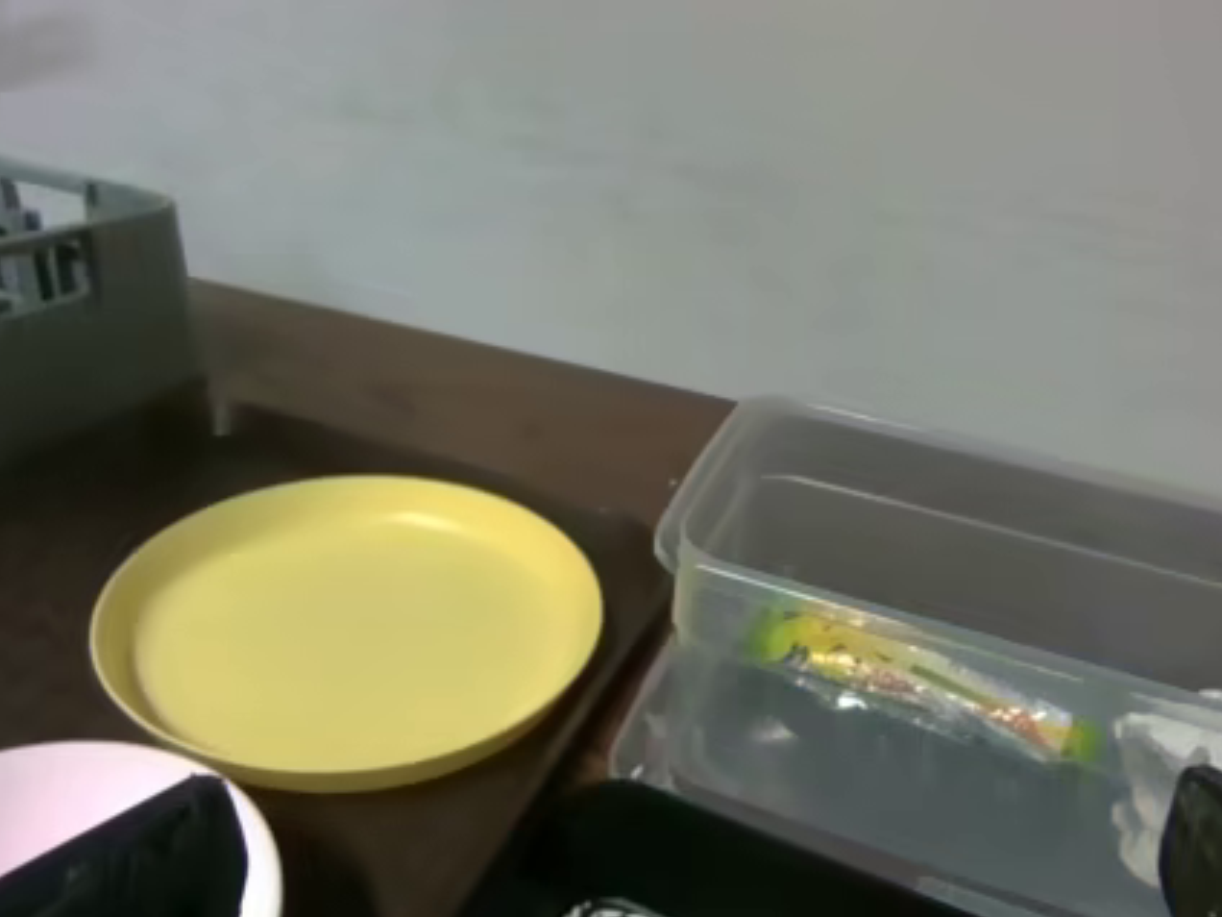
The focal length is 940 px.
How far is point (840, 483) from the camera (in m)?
0.376
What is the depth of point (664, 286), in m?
0.614
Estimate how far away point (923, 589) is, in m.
0.387
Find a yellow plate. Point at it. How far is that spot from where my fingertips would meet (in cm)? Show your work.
Where the fingertips would meet: at (681, 858), depth ≈ 9.5 cm
Yellow plate: at (350, 624), depth ≈ 37.5 cm
Ahead = object depth - fingertip depth = 37.5 - 9.5 = 28.0 cm
Right of the fingertips ≈ -13.3 cm
Down from the fingertips ≈ 0.9 cm
Total distance = sqrt(ahead^2 + right^2 + down^2) = sqrt(28.0^2 + (-13.3)^2 + 0.9^2) = 31.0 cm
